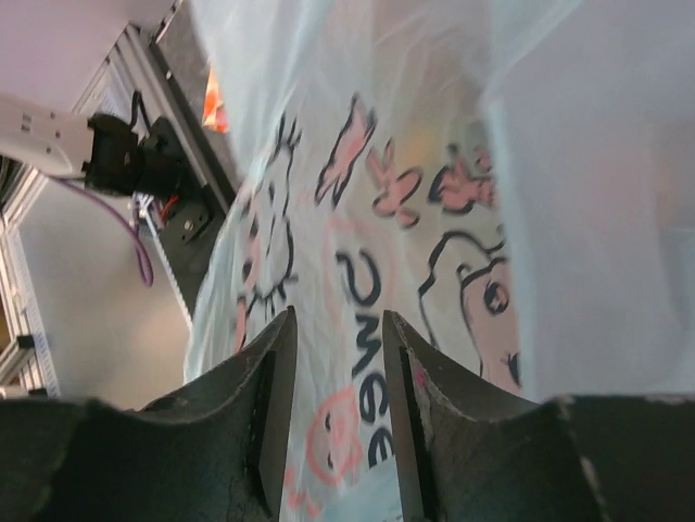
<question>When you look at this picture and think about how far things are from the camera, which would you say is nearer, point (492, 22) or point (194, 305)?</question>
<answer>The closer one is point (492, 22).</answer>
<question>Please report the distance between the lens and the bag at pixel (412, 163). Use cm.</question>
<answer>35.2cm.</answer>
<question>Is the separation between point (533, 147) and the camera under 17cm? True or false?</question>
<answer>False</answer>
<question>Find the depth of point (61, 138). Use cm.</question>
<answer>Roughly 42.9cm from the viewpoint.</answer>
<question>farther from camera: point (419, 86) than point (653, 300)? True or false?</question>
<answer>True</answer>
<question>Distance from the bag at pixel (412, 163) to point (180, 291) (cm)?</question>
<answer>It comes to 37.5cm.</answer>
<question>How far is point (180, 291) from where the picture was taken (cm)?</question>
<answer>Point (180, 291) sits about 57.3cm away.</answer>
